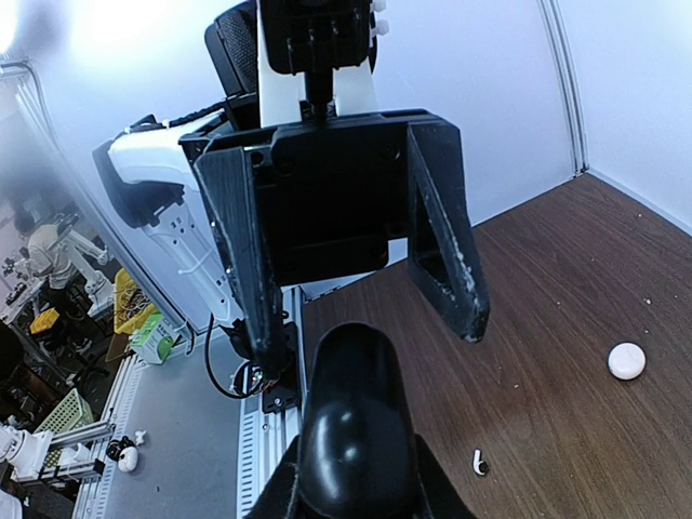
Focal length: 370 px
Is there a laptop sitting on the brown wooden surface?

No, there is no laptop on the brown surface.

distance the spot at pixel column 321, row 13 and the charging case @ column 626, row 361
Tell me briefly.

Best guess: 47 cm.

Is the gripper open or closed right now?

It's open

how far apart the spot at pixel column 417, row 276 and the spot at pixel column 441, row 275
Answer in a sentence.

They're about 2 cm apart.

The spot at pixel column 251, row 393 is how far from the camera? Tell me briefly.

Depth: 58 cm.

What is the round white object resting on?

The dark brown wood-grain surface

